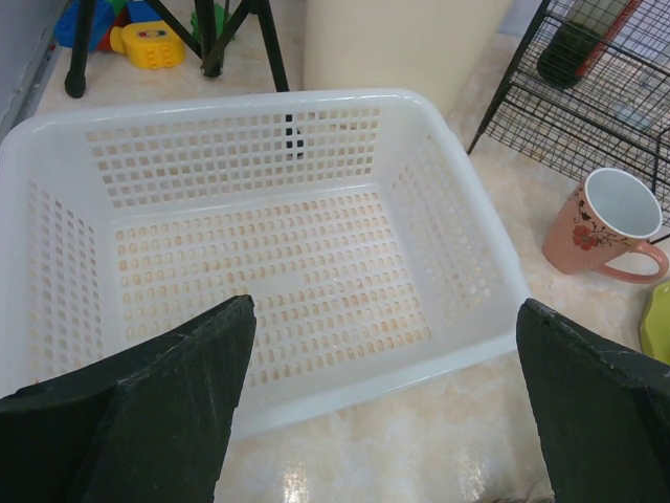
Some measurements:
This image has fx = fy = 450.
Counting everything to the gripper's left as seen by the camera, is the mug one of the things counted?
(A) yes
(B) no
B

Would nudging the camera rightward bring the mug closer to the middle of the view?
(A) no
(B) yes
B

